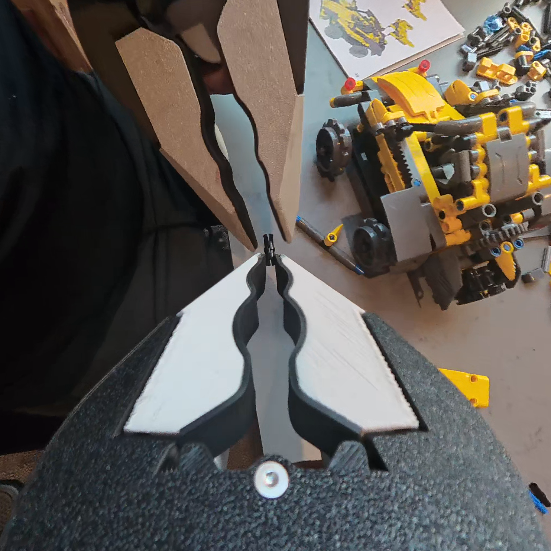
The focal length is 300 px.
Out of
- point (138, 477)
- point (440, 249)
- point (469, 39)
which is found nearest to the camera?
point (138, 477)

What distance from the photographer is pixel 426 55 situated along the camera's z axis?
0.935 ft

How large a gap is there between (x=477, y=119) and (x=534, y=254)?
0.521 ft

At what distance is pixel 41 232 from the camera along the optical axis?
0.709ft

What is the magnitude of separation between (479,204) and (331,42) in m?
0.209

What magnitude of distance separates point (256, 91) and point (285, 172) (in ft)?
0.109

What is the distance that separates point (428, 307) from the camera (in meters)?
0.237

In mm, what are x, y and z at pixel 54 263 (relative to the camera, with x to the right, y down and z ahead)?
(-172, -8, 233)

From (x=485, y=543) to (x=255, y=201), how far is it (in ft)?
0.741

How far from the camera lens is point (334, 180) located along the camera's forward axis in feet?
0.821

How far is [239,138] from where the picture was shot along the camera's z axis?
250mm

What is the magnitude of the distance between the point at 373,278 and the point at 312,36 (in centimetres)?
22.3

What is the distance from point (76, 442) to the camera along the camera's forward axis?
5.9 cm

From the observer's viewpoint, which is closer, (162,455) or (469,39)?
(162,455)

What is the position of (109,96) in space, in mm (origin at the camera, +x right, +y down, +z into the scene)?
(-184, -197, 340)

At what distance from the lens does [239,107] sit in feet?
0.841

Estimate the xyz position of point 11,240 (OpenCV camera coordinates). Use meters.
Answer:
(-0.172, -0.022, 0.196)

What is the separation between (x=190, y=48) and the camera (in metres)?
0.131

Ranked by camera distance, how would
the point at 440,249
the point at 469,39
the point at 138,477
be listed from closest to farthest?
1. the point at 138,477
2. the point at 440,249
3. the point at 469,39

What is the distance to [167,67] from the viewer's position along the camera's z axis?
125 millimetres

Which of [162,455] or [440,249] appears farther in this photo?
[440,249]

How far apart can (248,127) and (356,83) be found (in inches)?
3.58
